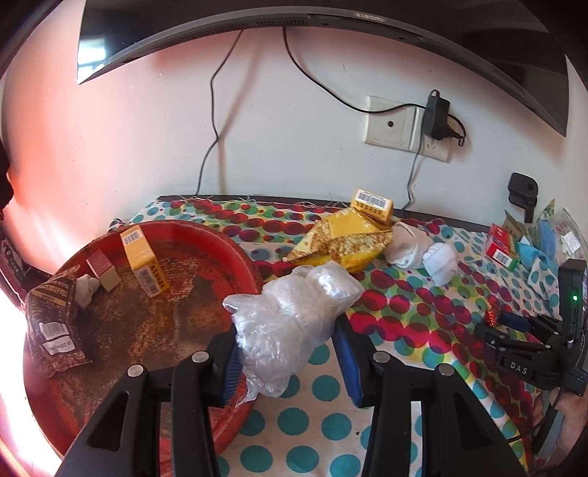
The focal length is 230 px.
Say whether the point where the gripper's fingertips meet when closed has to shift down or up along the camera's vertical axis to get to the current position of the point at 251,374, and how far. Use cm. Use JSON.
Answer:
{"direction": "down", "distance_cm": 2.2}

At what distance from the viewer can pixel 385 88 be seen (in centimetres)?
26.2

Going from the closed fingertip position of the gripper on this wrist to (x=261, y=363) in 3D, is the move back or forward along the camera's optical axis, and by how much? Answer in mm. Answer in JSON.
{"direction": "back", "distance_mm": 45}

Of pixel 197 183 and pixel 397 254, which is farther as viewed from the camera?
pixel 197 183

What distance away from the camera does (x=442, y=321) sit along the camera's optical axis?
20.0cm

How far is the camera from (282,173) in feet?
1.258

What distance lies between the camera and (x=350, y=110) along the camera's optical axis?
11.76 inches

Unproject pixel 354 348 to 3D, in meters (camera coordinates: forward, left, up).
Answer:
(0.079, -0.025, -0.037)

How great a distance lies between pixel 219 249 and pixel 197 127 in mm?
249

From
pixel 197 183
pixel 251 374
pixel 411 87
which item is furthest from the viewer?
pixel 197 183

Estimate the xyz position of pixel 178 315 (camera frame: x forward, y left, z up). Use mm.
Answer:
(207, 115, -65)

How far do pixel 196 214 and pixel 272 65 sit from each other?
279 mm

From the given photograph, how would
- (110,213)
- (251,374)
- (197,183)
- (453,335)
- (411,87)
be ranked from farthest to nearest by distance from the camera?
(110,213)
(197,183)
(411,87)
(453,335)
(251,374)

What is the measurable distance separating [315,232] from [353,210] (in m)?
0.049

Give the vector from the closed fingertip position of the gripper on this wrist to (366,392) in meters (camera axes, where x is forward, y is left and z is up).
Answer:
(-0.071, -0.025, -0.010)

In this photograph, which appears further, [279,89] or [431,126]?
[279,89]

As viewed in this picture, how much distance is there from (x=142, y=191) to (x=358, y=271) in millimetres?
481

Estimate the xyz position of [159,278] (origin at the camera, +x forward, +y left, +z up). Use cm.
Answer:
(21.8, 14.3, -2.8)

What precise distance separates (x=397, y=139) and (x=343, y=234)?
0.222 metres

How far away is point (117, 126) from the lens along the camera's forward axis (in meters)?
0.317

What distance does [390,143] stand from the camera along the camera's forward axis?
0.318 meters

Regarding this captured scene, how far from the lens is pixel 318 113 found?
0.309 m

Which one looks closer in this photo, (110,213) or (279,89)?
(279,89)

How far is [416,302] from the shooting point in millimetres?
220

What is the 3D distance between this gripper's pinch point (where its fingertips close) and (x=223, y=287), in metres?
0.131

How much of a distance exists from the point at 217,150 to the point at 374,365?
0.402 m

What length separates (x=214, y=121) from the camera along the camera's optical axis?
326mm
